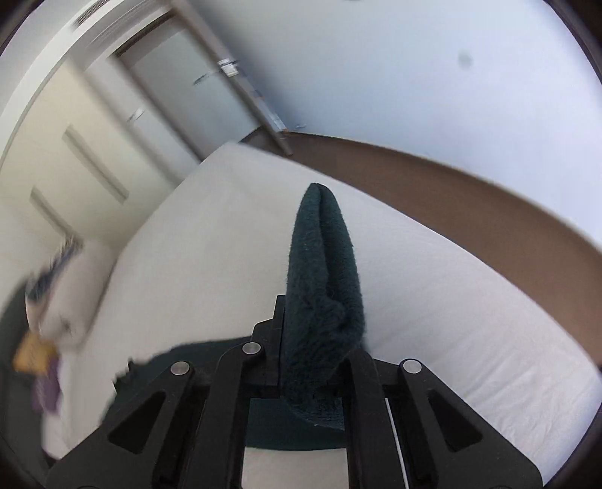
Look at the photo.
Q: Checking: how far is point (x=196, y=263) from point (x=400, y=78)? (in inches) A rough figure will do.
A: 38 in.
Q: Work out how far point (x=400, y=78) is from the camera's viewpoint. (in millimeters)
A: 646 mm.
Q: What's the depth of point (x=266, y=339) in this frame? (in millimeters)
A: 90 mm.
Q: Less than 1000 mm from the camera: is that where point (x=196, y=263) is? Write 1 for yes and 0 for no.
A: 1
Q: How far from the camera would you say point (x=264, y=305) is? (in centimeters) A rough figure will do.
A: 37 cm.
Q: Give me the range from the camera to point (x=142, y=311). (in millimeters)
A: 638 mm.
